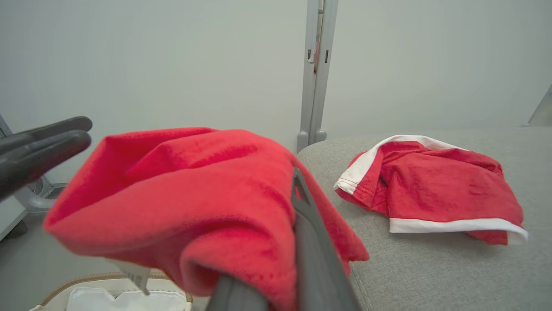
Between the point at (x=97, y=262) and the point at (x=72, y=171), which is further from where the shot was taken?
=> point at (x=72, y=171)
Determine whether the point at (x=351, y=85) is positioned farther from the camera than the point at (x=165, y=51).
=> Yes
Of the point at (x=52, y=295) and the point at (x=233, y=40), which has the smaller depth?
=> point at (x=52, y=295)
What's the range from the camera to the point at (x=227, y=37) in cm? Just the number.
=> 57.9
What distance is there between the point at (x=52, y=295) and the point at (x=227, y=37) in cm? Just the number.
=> 69.0
